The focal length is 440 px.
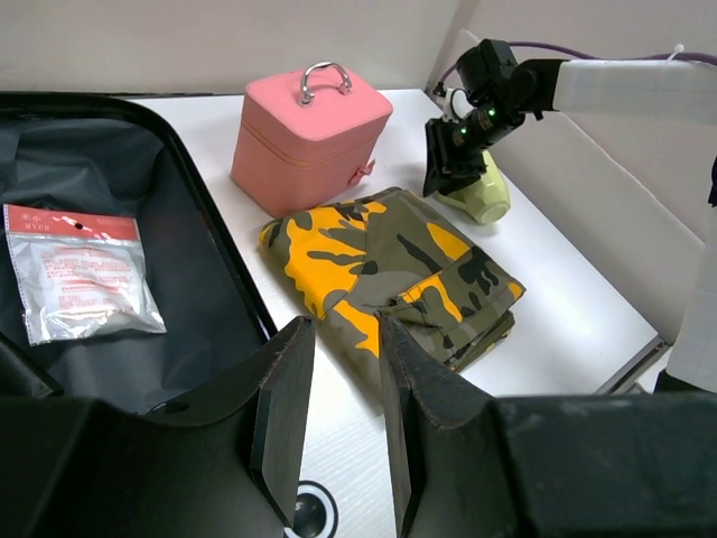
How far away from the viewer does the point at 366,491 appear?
423mm

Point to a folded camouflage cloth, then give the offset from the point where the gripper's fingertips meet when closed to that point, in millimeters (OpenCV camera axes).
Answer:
(392, 269), offset (46, -24, 415)

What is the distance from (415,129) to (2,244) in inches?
27.45

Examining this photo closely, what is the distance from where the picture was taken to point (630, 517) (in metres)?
0.03

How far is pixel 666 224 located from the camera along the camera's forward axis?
0.73 meters

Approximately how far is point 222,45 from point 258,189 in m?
0.28

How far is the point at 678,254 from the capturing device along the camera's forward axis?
72.3 cm

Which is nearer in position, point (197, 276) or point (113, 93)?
point (197, 276)

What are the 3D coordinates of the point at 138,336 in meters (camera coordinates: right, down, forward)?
(-0.215, 0.059, 0.419)

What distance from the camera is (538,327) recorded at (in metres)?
0.65

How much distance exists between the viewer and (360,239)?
1.918 ft

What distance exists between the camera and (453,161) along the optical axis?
0.66 meters

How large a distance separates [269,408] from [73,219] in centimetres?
46.6

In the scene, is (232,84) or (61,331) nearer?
(61,331)

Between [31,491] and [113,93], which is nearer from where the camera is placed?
[31,491]

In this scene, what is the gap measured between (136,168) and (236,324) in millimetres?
232

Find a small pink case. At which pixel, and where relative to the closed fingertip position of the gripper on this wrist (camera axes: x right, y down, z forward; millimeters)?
(309, 140), offset (-53, -169, 349)

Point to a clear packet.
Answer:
[80, 274]

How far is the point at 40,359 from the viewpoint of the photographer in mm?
362

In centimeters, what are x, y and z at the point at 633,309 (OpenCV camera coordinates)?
(47.8, 6.1, 76.3)
